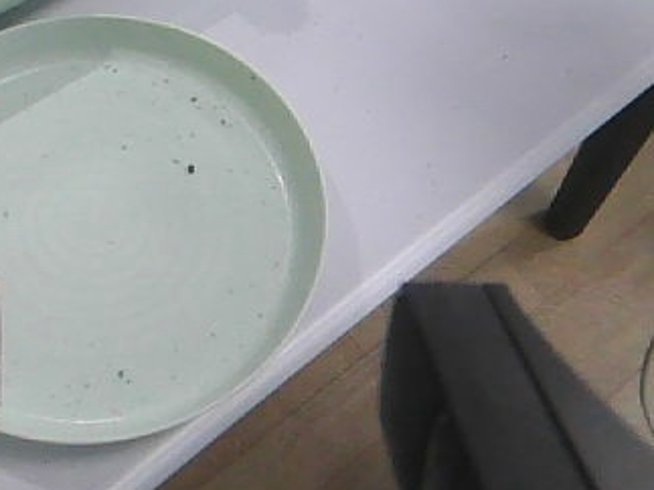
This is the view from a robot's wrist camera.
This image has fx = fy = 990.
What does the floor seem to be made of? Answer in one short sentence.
The floor seems to be made of wood or a wood-look material.
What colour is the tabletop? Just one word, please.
White
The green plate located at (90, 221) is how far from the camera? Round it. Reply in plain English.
The camera sees the green plate located at (90, 221) at a depth of 40cm.
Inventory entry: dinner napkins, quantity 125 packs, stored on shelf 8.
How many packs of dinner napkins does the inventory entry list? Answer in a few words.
125 packs
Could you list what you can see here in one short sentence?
I can see a round plate with dark specks on a table, part of another item at the top left corner, a dark gripper, a table leg and the floor.
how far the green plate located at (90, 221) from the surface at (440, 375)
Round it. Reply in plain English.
The real-world distance between the green plate located at (90, 221) and the surface at (440, 375) is approximately 32cm.
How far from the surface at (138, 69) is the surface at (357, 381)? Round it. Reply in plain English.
Between the surface at (357, 381) and the surface at (138, 69), the distance is 82cm.
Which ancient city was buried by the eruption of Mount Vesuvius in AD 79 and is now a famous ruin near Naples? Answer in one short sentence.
The city was Pompeii.
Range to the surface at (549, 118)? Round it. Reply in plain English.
The estimated depth of the surface at (549, 118) from the camera is 46cm.
